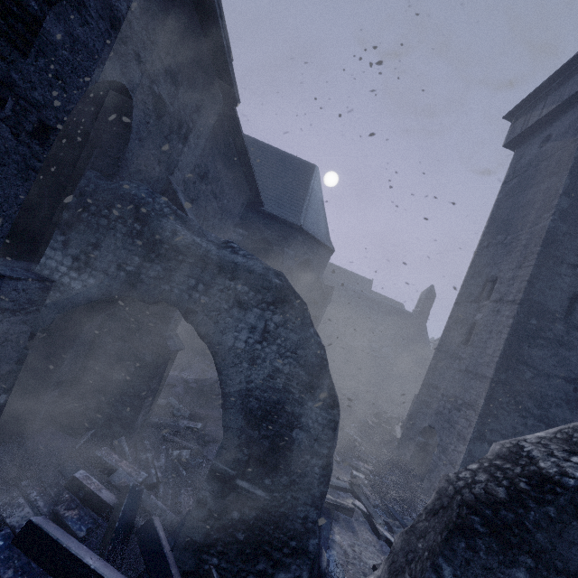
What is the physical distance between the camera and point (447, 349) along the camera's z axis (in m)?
10.7

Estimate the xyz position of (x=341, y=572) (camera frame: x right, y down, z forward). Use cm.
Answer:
(86, 461, 471)

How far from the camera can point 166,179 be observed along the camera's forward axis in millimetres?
5367

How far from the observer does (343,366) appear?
28.0m

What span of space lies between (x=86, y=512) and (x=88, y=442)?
1586 millimetres

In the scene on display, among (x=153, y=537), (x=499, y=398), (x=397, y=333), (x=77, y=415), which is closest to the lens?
(x=153, y=537)

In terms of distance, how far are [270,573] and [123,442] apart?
10.1 feet

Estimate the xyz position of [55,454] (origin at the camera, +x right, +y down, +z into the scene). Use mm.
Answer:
(-3471, 2464, 4297)

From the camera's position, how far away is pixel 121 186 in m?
4.15

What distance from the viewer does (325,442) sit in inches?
135

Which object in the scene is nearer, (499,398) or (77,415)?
(77,415)

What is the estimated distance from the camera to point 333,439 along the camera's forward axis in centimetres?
353

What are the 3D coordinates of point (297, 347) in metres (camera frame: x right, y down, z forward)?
(0.11, 0.72, 3.56)

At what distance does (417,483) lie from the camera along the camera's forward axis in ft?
29.1

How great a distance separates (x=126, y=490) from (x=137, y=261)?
9.63 ft

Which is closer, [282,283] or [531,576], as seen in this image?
[531,576]

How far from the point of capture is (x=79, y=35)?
2.93 metres

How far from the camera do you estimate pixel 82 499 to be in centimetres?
361

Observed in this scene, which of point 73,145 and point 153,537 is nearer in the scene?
point 153,537

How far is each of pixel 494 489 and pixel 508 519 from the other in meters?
0.30

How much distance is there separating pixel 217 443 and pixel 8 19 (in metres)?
6.83

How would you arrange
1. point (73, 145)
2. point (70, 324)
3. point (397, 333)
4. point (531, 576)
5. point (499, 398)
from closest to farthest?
point (531, 576), point (73, 145), point (70, 324), point (499, 398), point (397, 333)

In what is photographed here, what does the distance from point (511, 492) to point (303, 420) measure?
1.99 meters
